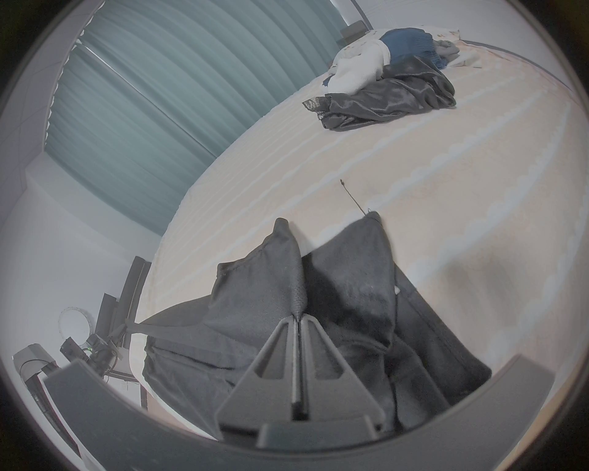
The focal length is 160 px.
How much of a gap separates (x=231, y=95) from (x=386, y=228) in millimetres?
1623

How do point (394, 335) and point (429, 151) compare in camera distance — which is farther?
point (429, 151)

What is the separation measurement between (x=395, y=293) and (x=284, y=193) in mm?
202

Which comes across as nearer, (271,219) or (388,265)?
(388,265)

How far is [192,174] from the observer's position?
150.3 cm

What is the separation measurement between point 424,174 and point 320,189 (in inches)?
4.77

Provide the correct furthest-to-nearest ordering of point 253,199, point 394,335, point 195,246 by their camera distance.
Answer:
point 195,246 → point 253,199 → point 394,335

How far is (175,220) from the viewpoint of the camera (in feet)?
3.027

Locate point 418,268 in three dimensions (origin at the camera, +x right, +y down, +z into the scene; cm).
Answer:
(9.2, 2.4, 9.7)

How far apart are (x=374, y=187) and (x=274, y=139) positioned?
39.6 centimetres

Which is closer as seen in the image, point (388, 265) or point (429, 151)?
point (388, 265)

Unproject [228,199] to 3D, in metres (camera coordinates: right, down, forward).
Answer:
(-0.171, -0.096, 0.394)

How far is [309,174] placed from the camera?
231 millimetres

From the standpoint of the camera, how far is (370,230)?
12.2 cm

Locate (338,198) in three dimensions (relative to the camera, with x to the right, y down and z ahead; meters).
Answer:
(0.051, -0.043, 0.175)

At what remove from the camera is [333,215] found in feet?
0.550

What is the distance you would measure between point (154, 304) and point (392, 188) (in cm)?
75.3

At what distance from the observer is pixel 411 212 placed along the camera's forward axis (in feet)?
0.388

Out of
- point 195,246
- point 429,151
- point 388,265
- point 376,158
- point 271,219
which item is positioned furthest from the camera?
point 195,246

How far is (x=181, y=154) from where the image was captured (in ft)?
4.341

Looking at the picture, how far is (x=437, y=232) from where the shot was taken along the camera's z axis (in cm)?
9.8

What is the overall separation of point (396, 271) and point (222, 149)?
1728 millimetres

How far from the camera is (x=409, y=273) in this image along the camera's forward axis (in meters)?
0.100
